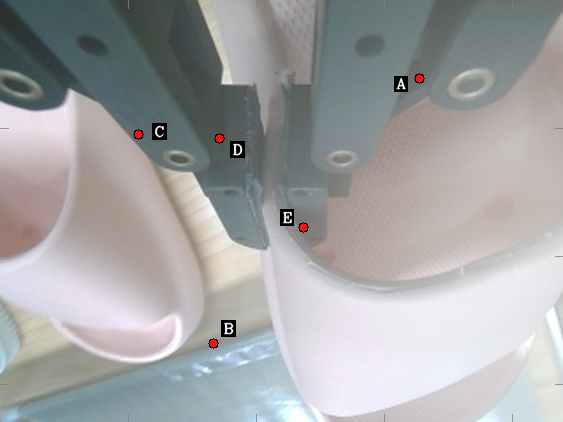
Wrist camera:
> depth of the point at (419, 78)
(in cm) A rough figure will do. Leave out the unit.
7
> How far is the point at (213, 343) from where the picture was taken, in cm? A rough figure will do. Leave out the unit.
29
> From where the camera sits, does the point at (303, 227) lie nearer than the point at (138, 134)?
No.
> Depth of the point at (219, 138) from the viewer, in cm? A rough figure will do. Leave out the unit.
8
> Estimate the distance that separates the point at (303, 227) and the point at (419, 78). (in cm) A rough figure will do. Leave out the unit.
5
